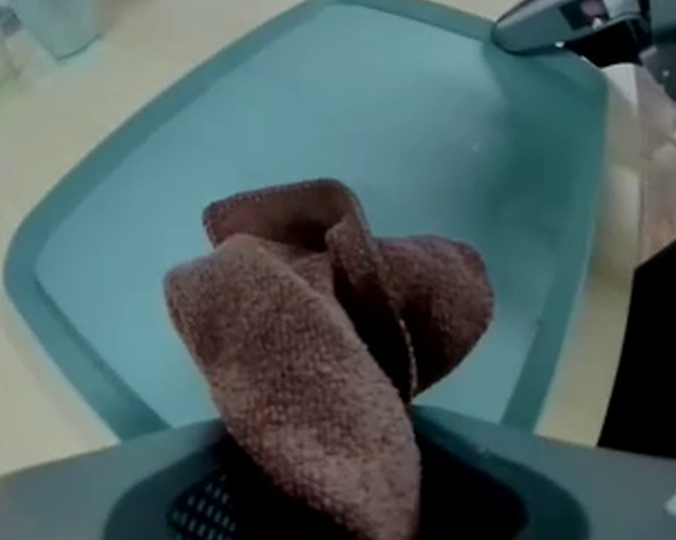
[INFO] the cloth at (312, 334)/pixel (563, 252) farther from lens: pixel (563, 252)
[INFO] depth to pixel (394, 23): 231 millimeters
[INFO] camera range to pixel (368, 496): 74 millimeters
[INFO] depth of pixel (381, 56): 209 millimeters
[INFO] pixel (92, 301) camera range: 135 millimeters
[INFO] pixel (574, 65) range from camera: 198 millimeters
